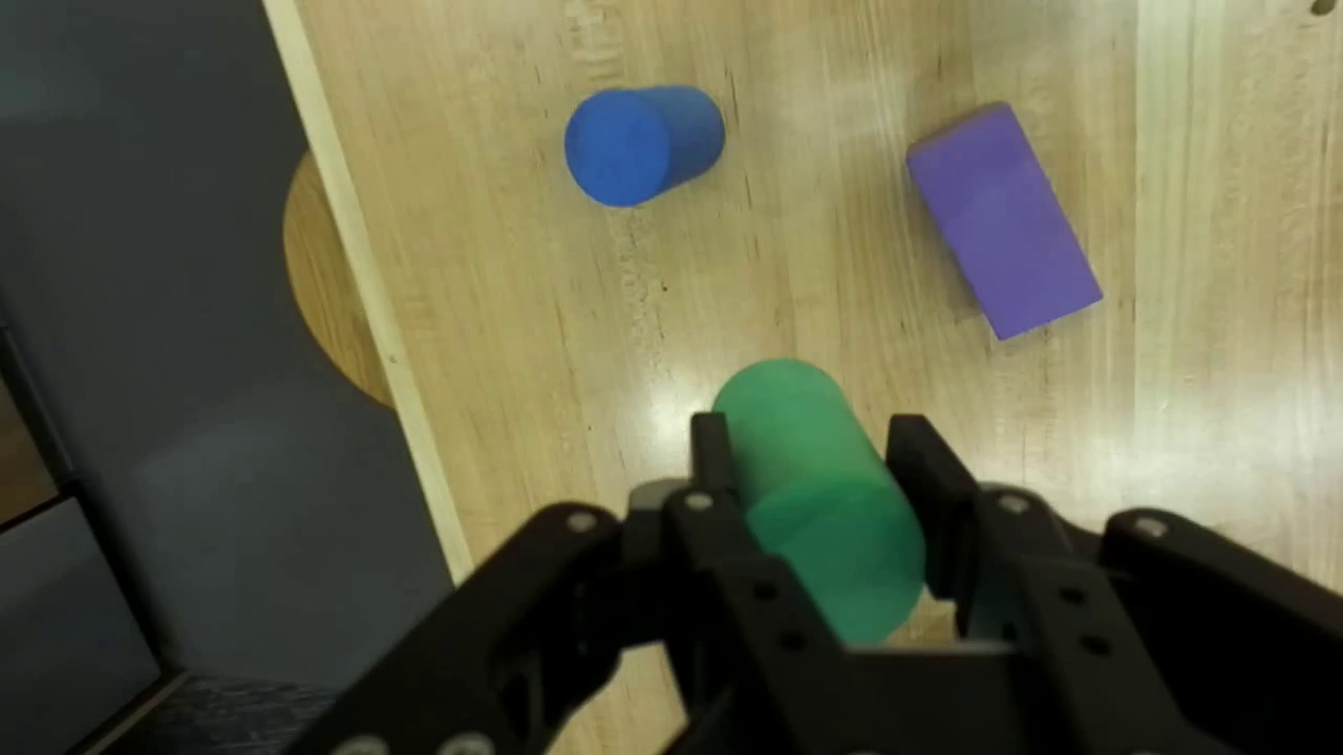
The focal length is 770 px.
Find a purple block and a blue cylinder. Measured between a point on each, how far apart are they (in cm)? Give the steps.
Purple block: at (977, 171), depth ≈ 26.5 cm
Blue cylinder: at (645, 132), depth ≈ 25.8 cm
Offset across the image ≈ 11.5 cm
Depth offset = 26.5 - 25.8 = 0.7 cm
Distance = sqrt(offset across the image^2 + depth offset^2) = sqrt(11.5^2 + 0.7^2) = 11.5 cm
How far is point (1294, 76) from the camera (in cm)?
26.2
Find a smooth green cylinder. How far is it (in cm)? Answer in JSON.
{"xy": [832, 520], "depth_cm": 13.8}
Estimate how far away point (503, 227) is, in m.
0.374
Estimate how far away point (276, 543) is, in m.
1.944
